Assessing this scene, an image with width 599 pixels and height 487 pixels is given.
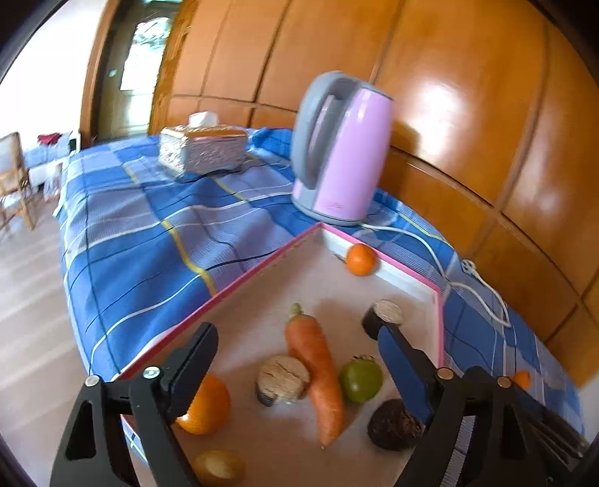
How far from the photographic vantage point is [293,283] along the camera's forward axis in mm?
238

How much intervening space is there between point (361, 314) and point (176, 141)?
42.1 centimetres

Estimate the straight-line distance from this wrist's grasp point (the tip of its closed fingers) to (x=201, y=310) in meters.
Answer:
0.068

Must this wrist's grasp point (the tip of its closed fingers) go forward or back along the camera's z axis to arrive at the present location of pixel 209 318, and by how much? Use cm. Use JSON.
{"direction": "forward", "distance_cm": 2.7}

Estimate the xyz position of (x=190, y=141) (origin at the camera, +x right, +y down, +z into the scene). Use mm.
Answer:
(-193, -217, 343)

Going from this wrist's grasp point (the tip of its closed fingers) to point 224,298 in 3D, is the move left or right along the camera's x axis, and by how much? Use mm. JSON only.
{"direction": "left", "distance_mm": 55}

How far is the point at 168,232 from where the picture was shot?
0.235 meters

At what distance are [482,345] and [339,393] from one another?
0.275 metres

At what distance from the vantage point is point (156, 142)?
0.567m

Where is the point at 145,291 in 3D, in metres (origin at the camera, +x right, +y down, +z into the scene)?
(-0.136, 0.027, 0.172)

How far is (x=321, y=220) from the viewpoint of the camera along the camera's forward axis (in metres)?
0.376

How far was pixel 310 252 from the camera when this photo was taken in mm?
289

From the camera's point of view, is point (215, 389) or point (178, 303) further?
point (178, 303)

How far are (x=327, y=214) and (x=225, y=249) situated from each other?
19.2cm

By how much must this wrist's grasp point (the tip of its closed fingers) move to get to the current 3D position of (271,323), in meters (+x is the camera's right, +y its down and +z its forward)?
(-0.022, 0.018, 0.060)

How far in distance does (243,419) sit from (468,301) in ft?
1.232

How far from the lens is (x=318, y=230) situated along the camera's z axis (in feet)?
1.000

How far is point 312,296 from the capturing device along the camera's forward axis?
23.2cm

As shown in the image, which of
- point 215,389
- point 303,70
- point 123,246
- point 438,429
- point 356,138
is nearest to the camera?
point 438,429

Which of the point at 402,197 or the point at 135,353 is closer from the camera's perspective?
the point at 135,353

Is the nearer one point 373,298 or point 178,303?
point 178,303

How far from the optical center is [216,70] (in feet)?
2.168

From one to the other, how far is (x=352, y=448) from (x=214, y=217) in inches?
12.32

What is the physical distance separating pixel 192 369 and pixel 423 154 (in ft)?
1.814

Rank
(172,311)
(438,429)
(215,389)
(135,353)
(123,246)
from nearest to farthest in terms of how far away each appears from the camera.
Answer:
(438,429) → (215,389) → (135,353) → (172,311) → (123,246)

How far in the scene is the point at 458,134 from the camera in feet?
1.158

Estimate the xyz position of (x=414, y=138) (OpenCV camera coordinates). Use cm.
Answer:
(26.6, -28.0, 42.0)
